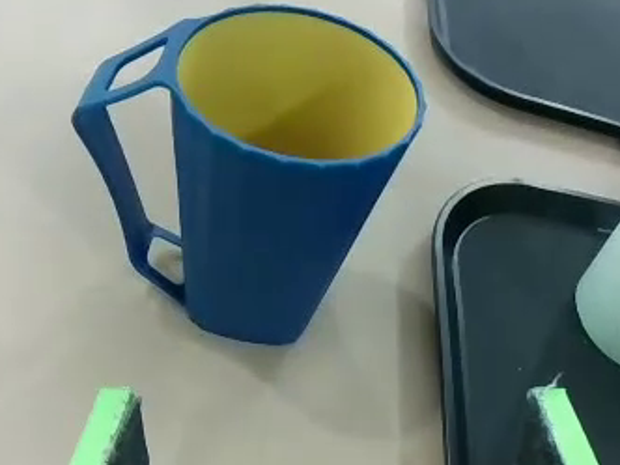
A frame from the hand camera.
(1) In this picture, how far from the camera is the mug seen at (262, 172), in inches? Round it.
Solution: 7 inches
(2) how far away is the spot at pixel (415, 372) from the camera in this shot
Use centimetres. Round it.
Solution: 28 centimetres
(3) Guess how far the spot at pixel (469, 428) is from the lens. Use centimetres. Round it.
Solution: 27 centimetres
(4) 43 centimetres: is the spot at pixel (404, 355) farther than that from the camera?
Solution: No
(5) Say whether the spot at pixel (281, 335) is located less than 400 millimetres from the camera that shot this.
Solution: Yes
